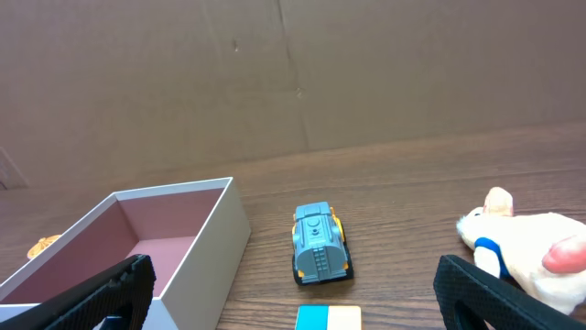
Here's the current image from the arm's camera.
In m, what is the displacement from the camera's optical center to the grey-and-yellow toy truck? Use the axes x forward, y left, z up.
(0.288, -0.031, -0.095)

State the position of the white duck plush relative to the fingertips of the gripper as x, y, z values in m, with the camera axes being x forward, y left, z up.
(0.147, -0.195, -0.033)

